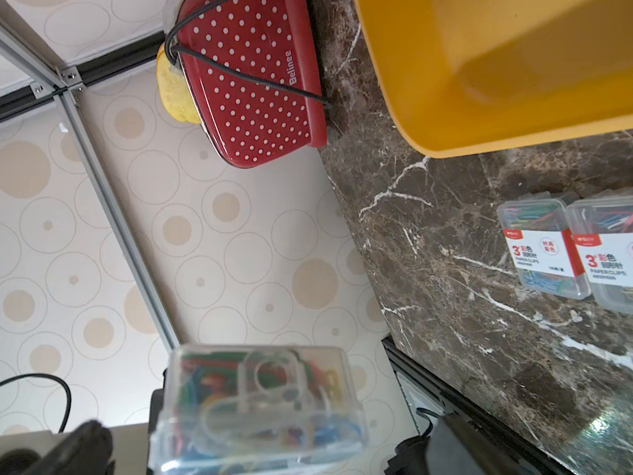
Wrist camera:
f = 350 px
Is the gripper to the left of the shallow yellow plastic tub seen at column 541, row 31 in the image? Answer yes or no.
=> Yes.
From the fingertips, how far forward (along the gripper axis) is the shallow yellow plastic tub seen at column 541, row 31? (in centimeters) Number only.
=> 18.6
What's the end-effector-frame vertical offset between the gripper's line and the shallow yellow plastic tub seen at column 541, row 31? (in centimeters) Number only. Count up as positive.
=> +9.6
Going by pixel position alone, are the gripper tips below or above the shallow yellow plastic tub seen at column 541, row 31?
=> Below.
